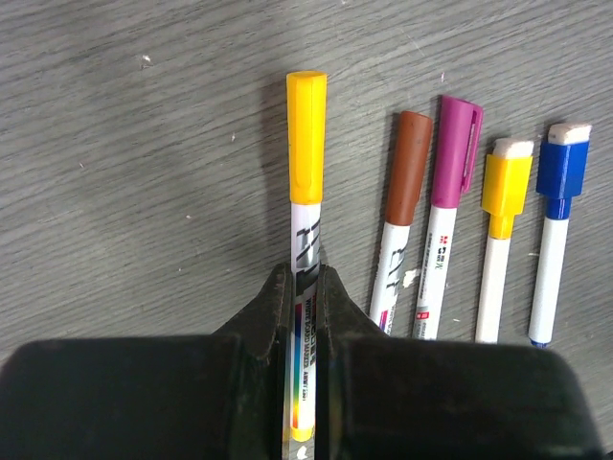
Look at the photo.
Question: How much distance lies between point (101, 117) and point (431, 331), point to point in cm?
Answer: 15.4

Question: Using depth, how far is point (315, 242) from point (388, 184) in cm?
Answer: 4.0

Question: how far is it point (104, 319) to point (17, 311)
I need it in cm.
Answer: 2.9

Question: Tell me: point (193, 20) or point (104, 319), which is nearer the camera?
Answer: point (193, 20)

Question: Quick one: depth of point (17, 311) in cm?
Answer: 13.5

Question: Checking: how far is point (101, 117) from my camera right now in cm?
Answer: 11.9

